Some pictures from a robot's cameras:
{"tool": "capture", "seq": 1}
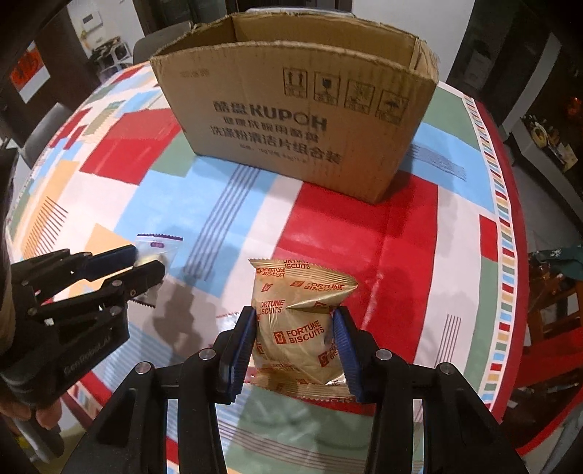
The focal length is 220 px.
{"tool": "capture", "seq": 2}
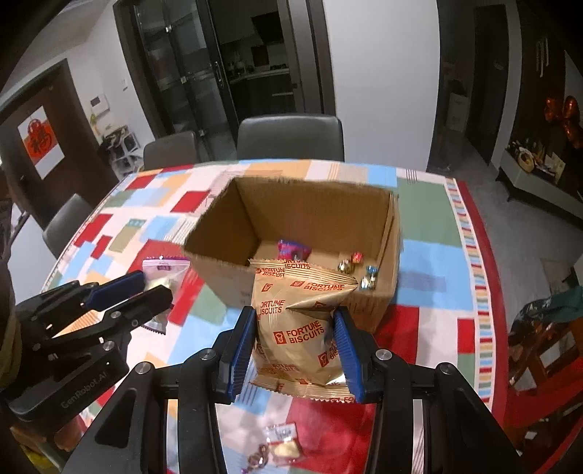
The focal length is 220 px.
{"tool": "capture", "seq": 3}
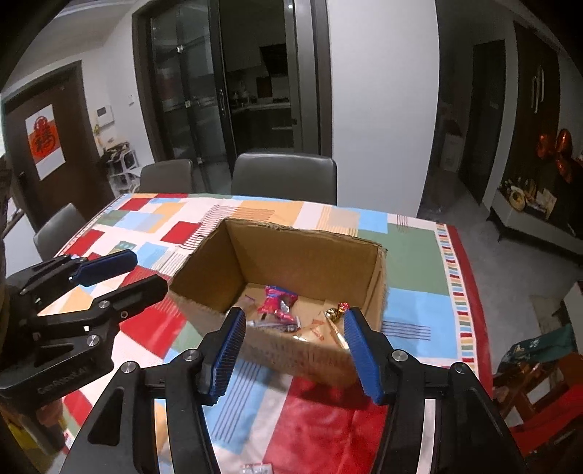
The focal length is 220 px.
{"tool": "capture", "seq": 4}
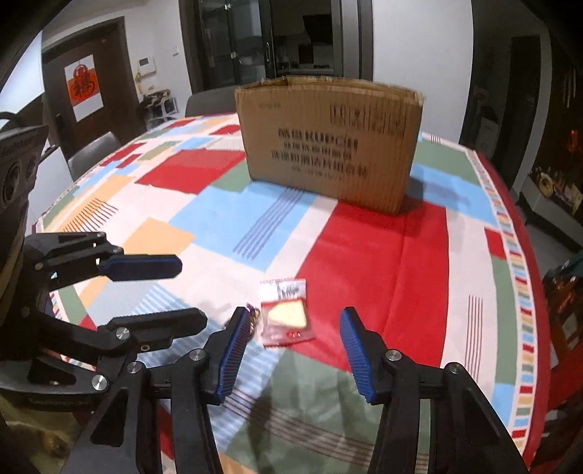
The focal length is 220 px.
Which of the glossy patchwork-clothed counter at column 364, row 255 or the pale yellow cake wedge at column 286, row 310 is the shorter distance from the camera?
The pale yellow cake wedge sits closer.
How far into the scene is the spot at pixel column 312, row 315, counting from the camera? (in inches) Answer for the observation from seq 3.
It's roughly 14.2 inches from the lens.
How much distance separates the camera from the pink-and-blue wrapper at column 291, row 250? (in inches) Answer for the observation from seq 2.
Its depth is about 14.6 inches.
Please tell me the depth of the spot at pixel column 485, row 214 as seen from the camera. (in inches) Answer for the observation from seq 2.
Approximately 51.4 inches.
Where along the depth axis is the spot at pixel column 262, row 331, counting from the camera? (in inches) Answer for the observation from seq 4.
7.2 inches, roughly.
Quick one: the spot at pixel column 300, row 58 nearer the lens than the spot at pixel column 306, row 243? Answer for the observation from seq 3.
no
